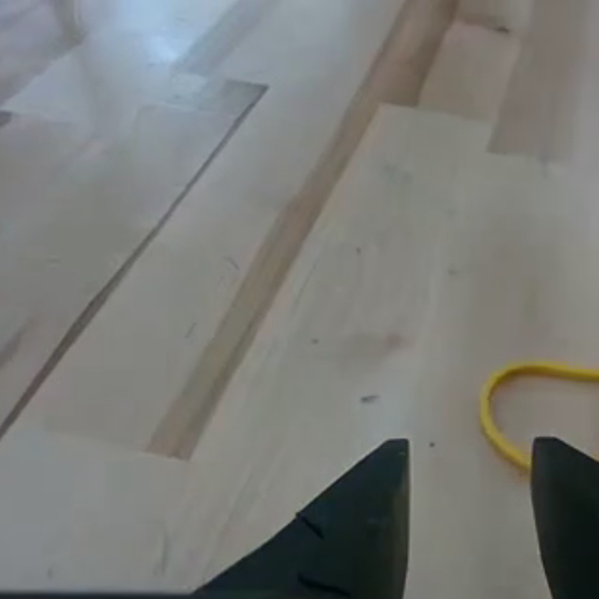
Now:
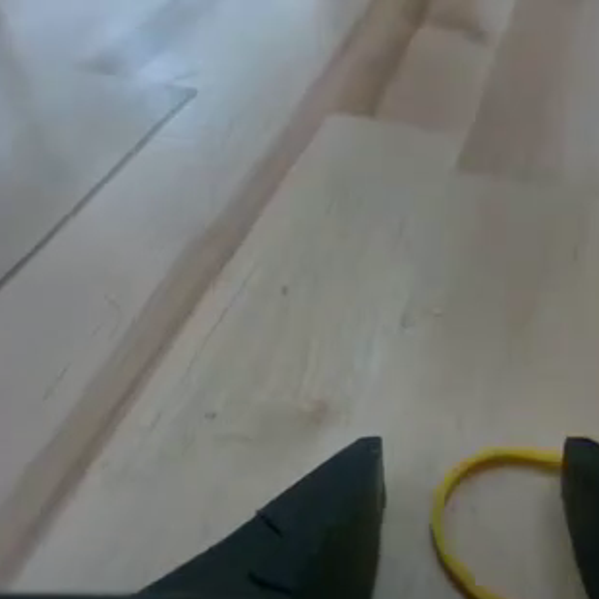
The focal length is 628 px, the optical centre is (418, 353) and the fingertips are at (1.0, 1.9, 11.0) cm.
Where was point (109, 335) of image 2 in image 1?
[230, 284]
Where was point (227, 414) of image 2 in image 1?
[326, 340]
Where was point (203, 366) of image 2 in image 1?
[304, 306]
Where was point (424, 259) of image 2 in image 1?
[465, 224]
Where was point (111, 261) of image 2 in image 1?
[222, 228]
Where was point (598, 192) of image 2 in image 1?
out of view
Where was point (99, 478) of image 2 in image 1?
[242, 379]
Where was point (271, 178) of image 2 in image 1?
[339, 160]
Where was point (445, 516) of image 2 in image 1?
[490, 407]
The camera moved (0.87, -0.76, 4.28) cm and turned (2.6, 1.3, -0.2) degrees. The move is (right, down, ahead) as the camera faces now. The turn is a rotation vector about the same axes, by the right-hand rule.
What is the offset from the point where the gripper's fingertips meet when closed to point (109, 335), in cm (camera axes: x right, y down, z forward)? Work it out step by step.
Match in image 1: (230, 284)
Lens distortion: small
Without the rotation = (230, 284) rotated by (-2.6, -1.3, 0.2) degrees = (215, 312)
Parallax in x = 215 - 109 = 106 px
Pixels from centre = 215 - 418 = -203 px
Depth = (focal length * move right - pixels from centre * move ahead) / parallax = (628 * 0.87 - (-203) * 4.28) / 106 = (546.36 - (-868.84)) / 106 = 1415.2 / 106 = 13.4 cm
Right of the camera = (x - centre x) * depth / focal length = (109 - 418) * 13.4 / 628 = -6.6 cm
Down from the camera = (y - centre y) * depth / focal length = (335 - 353) * 13.4 / 628 = -0.4 cm
From the fingertips = (right, down, depth) - fingertips = (-6.6, -0.4, 13.4) - (1.0, 1.9, 11.0) = (-7.6, -2.3, 2.4) cm
Between the fingers? no
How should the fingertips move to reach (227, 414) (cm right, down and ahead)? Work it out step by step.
Match in image 1: (326, 340)
Lens distortion: small
Without the rotation = (326, 340) rotated by (-2.6, -1.3, 0.2) degrees = (311, 368)
Parallax in x = 311 - 227 = 84 px
Pixels from centre = 311 - 418 = -107 px
Depth = (focal length * move right - pixels from centre * move ahead) / parallax = (628 * 0.87 - (-107) * 4.28) / 84 = (546.36 - (-457.96)) / 84 = 1004.32 / 84 = 12.0 cm
Right of the camera = (x - centre x) * depth / focal length = (227 - 418) * 12.0 / 628 = -3.6 cm
Down from the camera = (y - centre y) * depth / focal length = (414 - 353) * 12.0 / 628 = 1.2 cm
From the fingertips = (right, down, depth) - fingertips = (-3.6, 1.2, 12.0) - (1.0, 1.9, 11.0) = (-4.6, -0.7, 1.0) cm
Between the fingers? maybe
